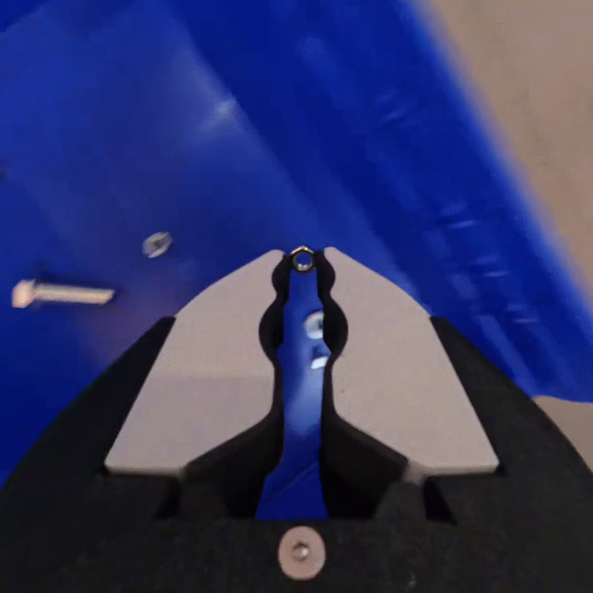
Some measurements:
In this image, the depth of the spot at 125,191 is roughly 191 millimetres.
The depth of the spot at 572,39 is 214 millimetres.
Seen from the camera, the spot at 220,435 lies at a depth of 69 millimetres.
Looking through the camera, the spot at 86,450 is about 67 millimetres away.
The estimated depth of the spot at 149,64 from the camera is 184 millimetres.
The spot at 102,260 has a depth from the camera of 194 millimetres.
